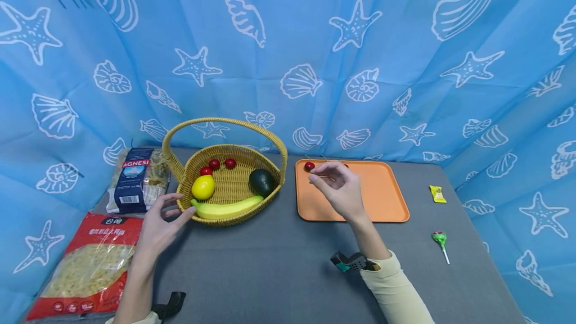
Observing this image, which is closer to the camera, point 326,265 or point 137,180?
point 326,265

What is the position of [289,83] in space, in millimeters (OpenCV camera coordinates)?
(12, -201, 496)

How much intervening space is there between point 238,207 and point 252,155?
0.17 metres

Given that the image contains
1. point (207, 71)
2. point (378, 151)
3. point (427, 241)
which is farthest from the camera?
point (378, 151)

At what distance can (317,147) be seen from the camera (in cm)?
66.9

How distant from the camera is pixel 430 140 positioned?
2.058 feet

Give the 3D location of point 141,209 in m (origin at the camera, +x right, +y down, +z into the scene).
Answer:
(-0.362, 0.137, 0.541)

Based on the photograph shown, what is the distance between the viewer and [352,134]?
0.61 metres

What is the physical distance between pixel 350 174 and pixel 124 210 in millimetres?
557

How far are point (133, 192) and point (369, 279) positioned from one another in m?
0.57

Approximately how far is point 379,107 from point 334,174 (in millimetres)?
244

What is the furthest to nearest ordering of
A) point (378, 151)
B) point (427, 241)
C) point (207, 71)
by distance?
point (378, 151)
point (427, 241)
point (207, 71)

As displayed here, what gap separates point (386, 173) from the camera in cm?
65.4

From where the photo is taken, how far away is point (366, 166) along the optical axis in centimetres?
66.1

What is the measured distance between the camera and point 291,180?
63.7 cm

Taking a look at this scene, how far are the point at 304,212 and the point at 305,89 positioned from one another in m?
0.35

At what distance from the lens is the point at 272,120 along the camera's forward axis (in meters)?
0.60

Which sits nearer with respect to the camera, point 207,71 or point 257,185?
point 207,71

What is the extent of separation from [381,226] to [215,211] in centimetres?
42.3

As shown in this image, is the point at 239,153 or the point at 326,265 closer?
the point at 326,265

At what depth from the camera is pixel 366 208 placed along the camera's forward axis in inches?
22.44

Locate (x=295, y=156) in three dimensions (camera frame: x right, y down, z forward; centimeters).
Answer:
(3.8, -1.6, 69.1)

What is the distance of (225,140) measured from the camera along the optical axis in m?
0.67
